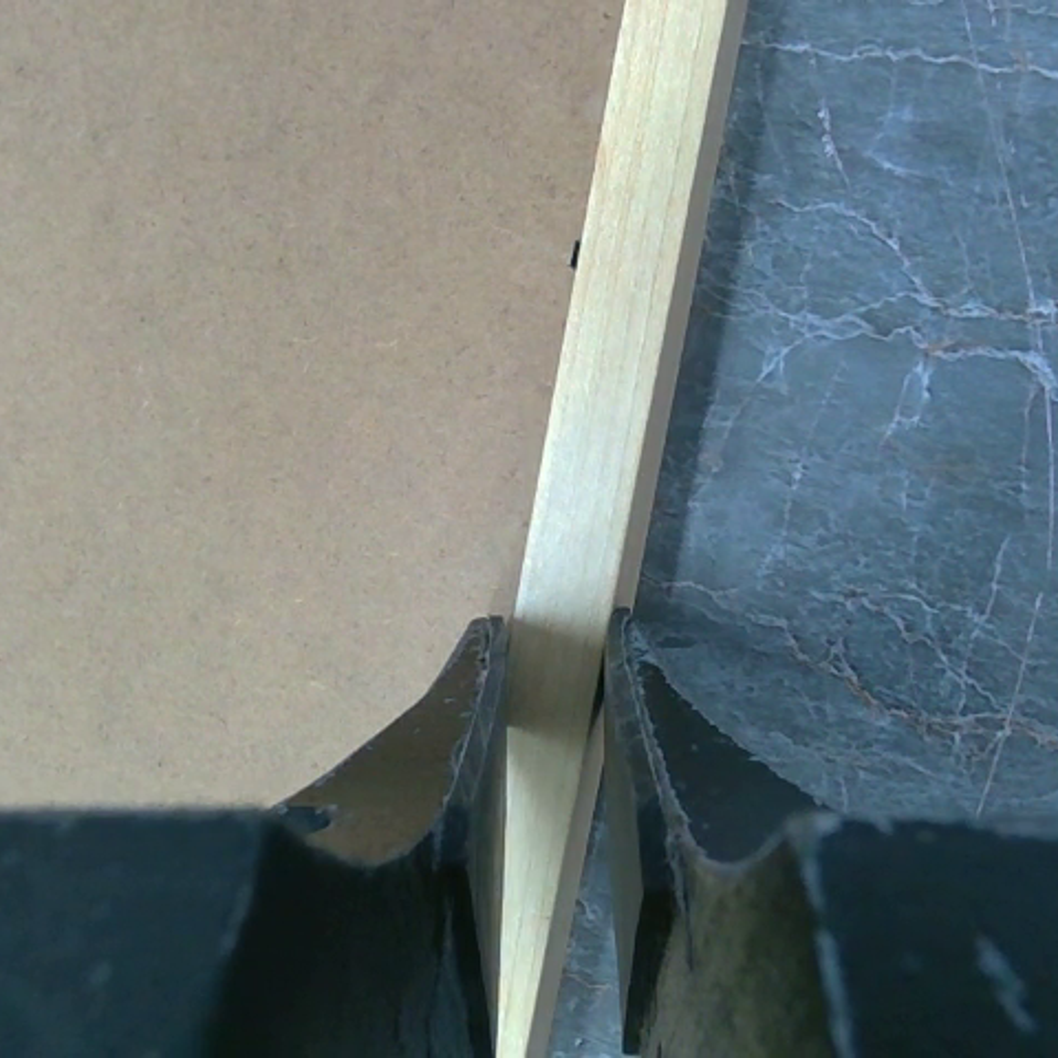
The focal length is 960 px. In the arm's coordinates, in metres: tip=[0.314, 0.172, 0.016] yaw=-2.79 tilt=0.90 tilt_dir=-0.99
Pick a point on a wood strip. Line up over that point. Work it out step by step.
Wood strip: at (675, 49)
Where the gripper would land: (560, 639)
Gap right in the picture ≈ 0.019 m
Gap up in the picture ≈ 0.087 m
Picture right, in the arm's axes = (cos(yaw), sin(yaw)) = (cos(-2.79), sin(-2.79)) = (-0.939, -0.344)
Picture up, in the arm's axes = (-sin(yaw), cos(yaw)) = (0.344, -0.939)
Move = gap right · picture right + gap up · picture up = 0.019 · (-0.939, -0.344) + 0.087 · (0.344, -0.939) = (0.012, -0.088) m
Goal = tip + move = (0.314, 0.172) + (0.012, -0.088) = (0.326, 0.084) m
Distance to move = √(0.012² + (-0.088)²) = 0.089 m
Already lined up (within 0.02 m)? 0.089 ≥ 0.02, so no
